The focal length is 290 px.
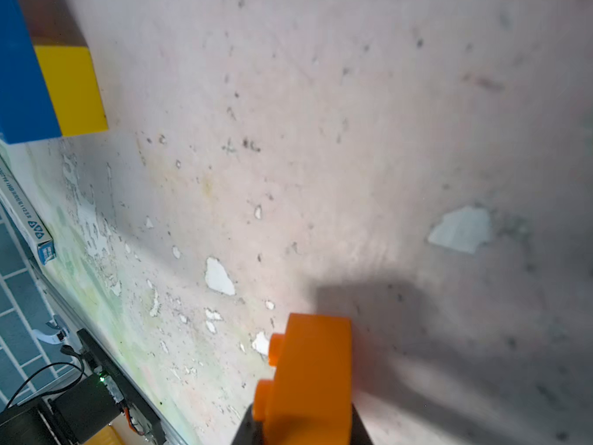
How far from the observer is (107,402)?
346mm

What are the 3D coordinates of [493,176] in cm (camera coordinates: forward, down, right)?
(5.7, -0.8, 3.7)

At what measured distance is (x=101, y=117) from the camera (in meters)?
0.14

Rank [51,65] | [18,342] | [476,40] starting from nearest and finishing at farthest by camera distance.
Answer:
1. [476,40]
2. [51,65]
3. [18,342]

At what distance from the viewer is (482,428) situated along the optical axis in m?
0.07

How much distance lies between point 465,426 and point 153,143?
144 mm

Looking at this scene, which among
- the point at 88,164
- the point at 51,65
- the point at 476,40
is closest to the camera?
the point at 476,40

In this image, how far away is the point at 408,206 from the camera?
68 mm

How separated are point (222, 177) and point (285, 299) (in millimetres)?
47

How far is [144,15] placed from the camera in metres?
0.10

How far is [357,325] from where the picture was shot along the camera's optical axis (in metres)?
0.09

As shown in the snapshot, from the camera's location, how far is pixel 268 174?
0.300 ft

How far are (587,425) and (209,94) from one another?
0.12 meters

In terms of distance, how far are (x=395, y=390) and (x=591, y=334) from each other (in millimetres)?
51

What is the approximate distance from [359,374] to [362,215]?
0.05 metres

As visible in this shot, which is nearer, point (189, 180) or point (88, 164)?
point (189, 180)

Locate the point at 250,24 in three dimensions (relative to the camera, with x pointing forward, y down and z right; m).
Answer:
(0.079, -0.047, -0.012)

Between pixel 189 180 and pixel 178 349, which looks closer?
pixel 189 180

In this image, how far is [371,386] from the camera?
3.71 inches

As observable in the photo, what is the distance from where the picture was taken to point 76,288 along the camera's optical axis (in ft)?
1.19

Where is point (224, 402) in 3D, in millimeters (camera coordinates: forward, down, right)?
(181, 108, -46)

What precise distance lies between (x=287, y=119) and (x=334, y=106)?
15 millimetres

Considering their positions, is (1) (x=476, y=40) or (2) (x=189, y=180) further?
(2) (x=189, y=180)
